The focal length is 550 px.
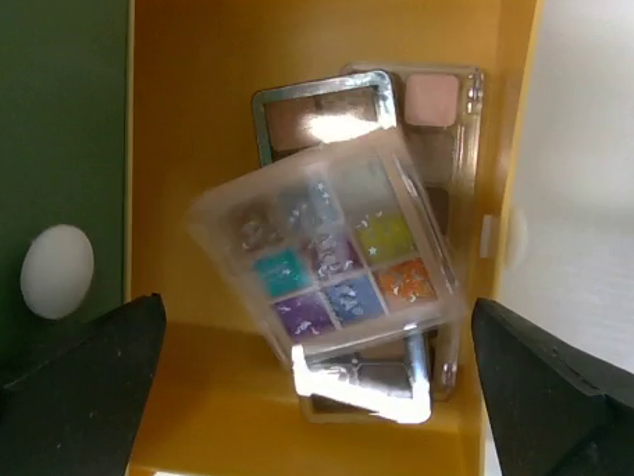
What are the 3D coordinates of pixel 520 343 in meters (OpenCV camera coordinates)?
(0.042, 0.021, 0.109)

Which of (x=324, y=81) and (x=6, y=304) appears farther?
(x=324, y=81)

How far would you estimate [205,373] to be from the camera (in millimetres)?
248

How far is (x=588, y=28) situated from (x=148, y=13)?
0.560ft

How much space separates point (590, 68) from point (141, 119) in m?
0.179

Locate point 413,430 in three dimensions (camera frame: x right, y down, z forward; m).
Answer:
(0.038, 0.076, 0.214)

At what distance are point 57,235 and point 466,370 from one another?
0.510 feet

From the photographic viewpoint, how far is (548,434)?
95mm

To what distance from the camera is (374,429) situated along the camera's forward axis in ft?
0.708

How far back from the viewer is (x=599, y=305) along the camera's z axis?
0.207 metres

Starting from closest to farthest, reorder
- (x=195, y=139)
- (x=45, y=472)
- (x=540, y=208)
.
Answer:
(x=45, y=472) → (x=540, y=208) → (x=195, y=139)

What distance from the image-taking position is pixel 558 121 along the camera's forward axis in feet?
0.654

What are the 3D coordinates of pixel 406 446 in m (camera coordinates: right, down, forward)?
(0.034, 0.079, 0.206)

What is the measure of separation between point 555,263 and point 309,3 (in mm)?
139

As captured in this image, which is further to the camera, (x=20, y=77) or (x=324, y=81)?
(x=324, y=81)

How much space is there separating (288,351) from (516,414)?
10.6 cm

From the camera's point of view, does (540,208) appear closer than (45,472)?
No

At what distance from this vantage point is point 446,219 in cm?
20.6

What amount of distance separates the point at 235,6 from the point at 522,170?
12.9cm

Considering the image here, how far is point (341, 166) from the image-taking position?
18.4 cm

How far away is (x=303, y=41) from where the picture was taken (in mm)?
214

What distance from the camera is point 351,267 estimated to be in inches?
7.49

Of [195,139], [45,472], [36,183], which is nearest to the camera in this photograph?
[45,472]
